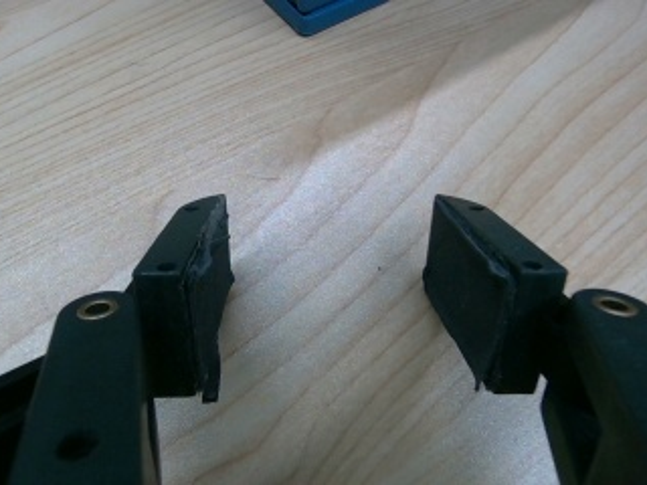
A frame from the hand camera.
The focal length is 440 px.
Question: Point to the table.
Answer: (25, 120)

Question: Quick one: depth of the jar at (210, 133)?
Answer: There isn't a jar in this view.

